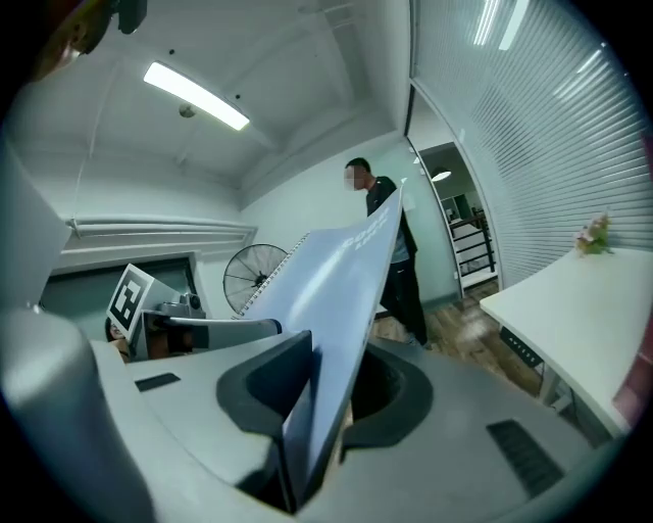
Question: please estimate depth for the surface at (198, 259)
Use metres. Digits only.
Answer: 1.86

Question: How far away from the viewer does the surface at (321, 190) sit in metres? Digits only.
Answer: 2.17

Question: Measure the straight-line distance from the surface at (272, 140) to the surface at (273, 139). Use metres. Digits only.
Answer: 0.07

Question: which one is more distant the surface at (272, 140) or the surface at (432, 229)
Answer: surface at (272, 140)

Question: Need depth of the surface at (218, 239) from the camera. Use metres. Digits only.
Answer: 2.18

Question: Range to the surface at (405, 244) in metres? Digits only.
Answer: 1.06

